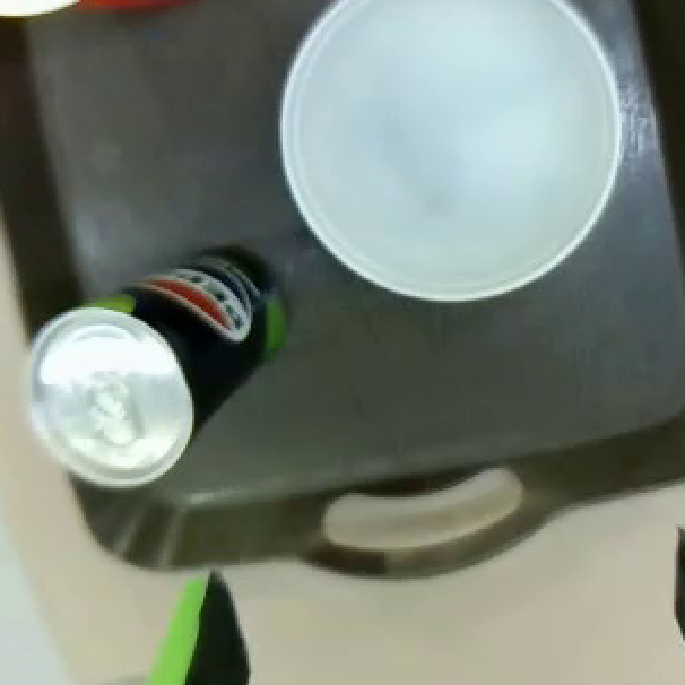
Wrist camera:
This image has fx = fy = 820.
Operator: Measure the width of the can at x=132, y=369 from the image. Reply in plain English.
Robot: My estimate is 4.7 cm.
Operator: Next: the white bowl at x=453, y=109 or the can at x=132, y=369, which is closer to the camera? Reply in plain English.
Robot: Going with the can.
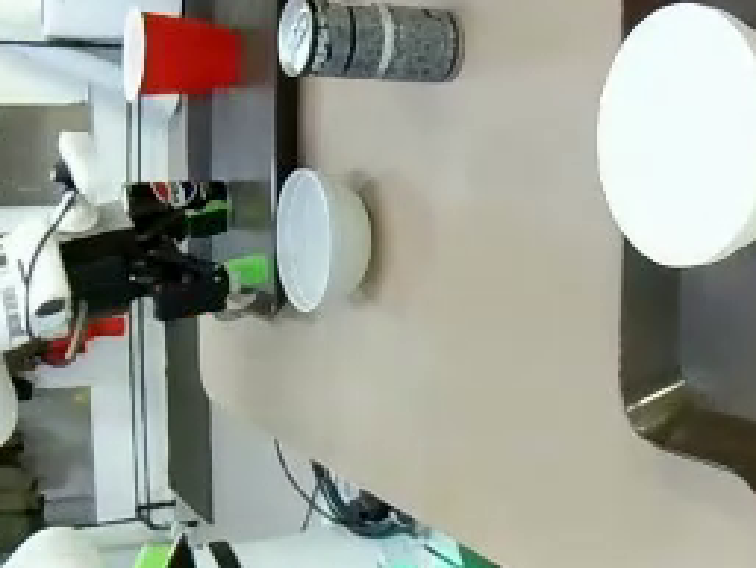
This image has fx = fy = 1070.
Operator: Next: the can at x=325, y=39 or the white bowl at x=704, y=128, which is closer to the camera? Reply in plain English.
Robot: Going with the white bowl.
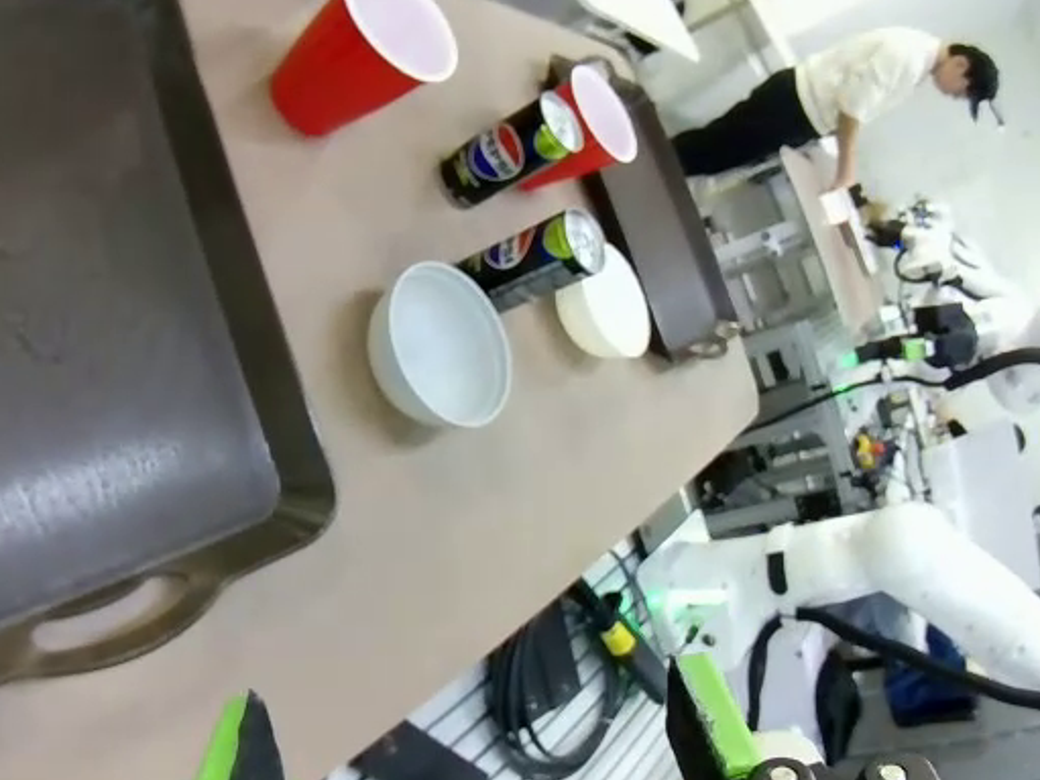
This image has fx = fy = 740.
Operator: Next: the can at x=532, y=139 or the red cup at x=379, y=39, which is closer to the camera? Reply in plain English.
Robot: Going with the red cup.
